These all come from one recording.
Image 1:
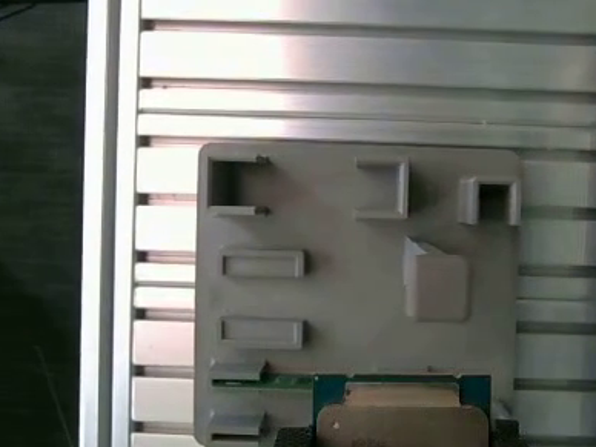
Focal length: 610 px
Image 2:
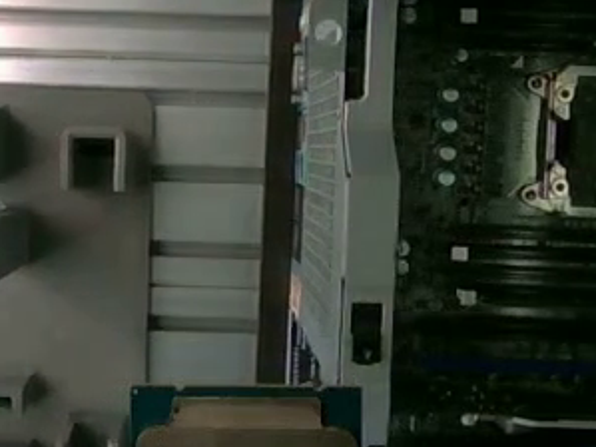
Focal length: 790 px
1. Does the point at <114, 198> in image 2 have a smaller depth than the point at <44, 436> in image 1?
Yes
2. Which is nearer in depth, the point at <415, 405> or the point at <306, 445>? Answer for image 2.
The point at <306, 445>
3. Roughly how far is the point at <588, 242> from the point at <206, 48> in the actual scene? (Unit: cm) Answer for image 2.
21.8 cm
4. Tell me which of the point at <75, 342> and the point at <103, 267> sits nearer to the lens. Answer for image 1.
The point at <103, 267>
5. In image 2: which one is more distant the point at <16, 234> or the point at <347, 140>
The point at <16, 234>
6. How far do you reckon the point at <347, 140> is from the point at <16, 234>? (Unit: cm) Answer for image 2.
19.6 cm
